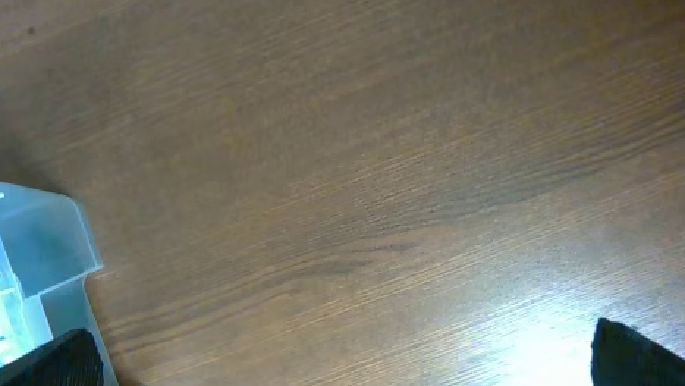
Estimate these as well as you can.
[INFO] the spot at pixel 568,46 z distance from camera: 39 cm
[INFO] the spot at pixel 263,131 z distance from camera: 39 cm
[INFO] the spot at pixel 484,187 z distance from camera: 38 cm
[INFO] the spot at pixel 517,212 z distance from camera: 38 cm
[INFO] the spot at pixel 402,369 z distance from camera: 38 cm
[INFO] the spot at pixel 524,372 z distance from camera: 38 cm
